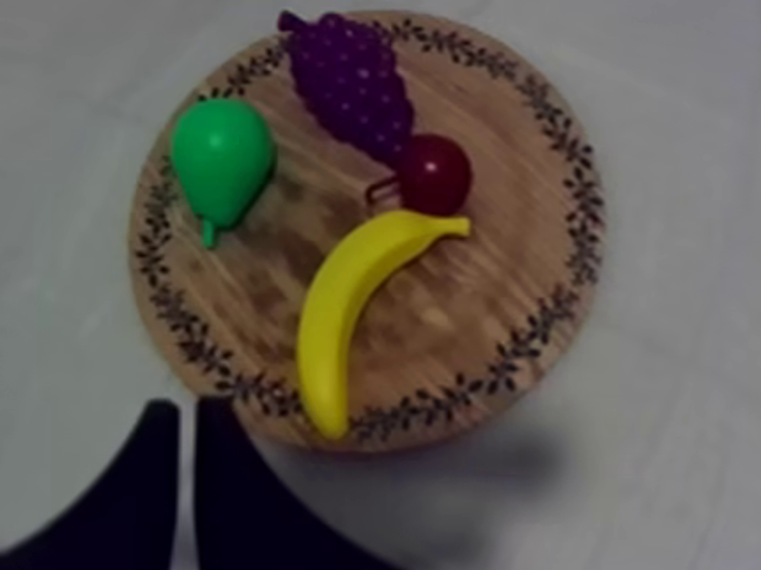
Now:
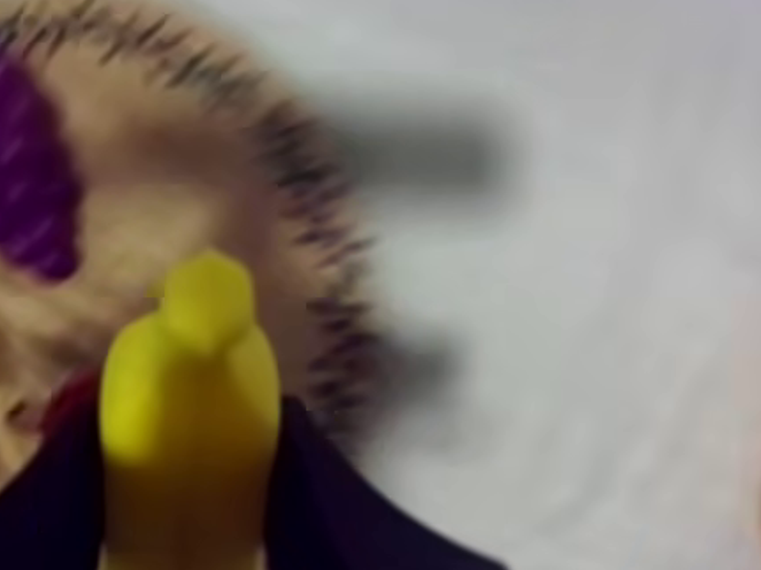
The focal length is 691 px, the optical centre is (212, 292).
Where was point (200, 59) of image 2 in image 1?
[482, 52]
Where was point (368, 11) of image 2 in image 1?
[573, 35]
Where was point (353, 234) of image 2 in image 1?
[578, 142]
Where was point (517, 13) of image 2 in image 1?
[658, 37]
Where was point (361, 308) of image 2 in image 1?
[588, 183]
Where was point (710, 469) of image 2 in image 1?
out of view
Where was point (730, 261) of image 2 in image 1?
out of view
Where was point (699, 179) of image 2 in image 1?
out of view
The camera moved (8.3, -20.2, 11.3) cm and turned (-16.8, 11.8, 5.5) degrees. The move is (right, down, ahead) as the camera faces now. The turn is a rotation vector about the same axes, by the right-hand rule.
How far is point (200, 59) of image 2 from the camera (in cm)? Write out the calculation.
In image 1: (482, 52)
Lens distortion: too large to triangulate
Depth ≈ 26.9 cm
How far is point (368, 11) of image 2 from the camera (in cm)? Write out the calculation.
In image 1: (573, 35)
Lens distortion: too large to triangulate
Depth ≈ 27.2 cm
